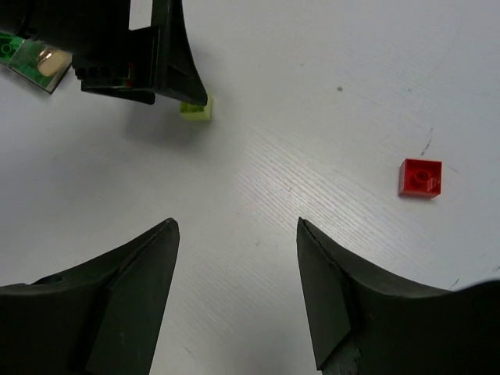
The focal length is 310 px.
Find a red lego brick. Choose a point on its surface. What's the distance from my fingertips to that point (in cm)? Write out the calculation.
Where the fingertips would meet: at (237, 226), depth ≈ 14.9 cm
Red lego brick: at (419, 175), depth ≈ 29.1 cm
Ahead = object depth - fingertip depth = 29.1 - 14.9 = 14.2 cm
Right of the fingertips ≈ 16.8 cm
Down from the fingertips ≈ -3.3 cm
Distance = √(ahead² + right² + down²) = √(14.2² + 16.8² + (-3.3)²) = 22.2 cm
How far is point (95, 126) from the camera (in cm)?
40.5
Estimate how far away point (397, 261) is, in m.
0.29
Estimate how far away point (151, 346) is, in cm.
11.3
